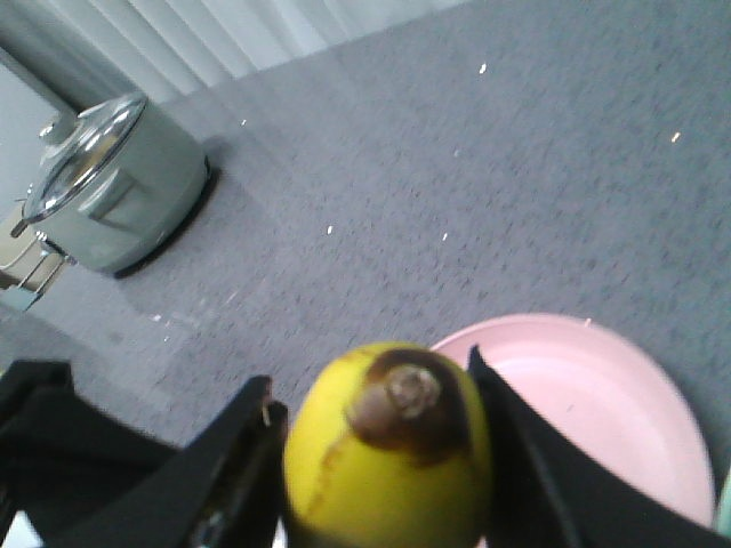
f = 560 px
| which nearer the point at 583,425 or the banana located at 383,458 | The banana located at 383,458 |
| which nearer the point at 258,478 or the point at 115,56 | The point at 258,478 |
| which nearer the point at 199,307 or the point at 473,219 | The point at 473,219 |
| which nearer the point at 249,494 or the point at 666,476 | The point at 249,494 |
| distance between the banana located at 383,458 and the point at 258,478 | 1.7 cm |
